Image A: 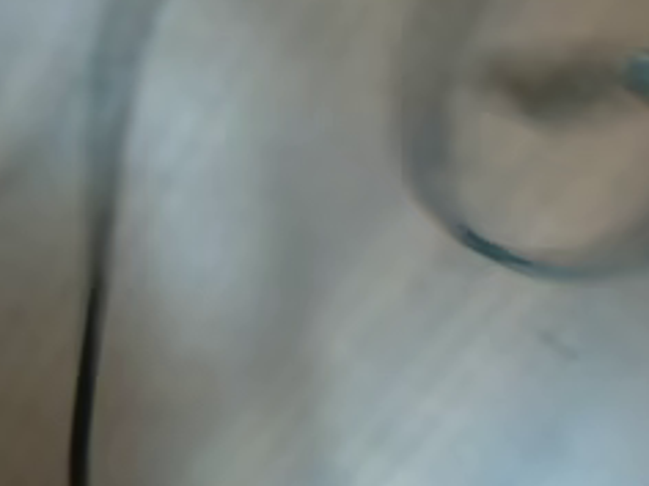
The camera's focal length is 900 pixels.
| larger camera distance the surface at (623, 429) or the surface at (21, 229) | the surface at (623, 429) |
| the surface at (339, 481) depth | 26 centimeters |
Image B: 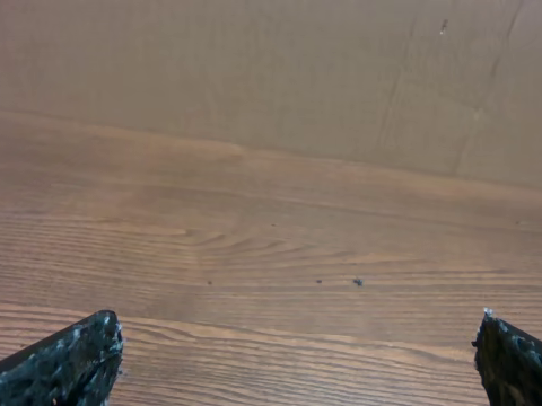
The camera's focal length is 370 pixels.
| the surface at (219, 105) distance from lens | 60 centimeters |
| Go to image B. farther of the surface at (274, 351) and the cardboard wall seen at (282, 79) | the cardboard wall seen at (282, 79) |
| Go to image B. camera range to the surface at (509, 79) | 54 centimeters |
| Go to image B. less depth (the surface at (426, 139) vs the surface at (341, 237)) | the surface at (341, 237) |
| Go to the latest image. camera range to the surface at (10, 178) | 46 centimeters |
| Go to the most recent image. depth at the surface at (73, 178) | 47 centimeters |
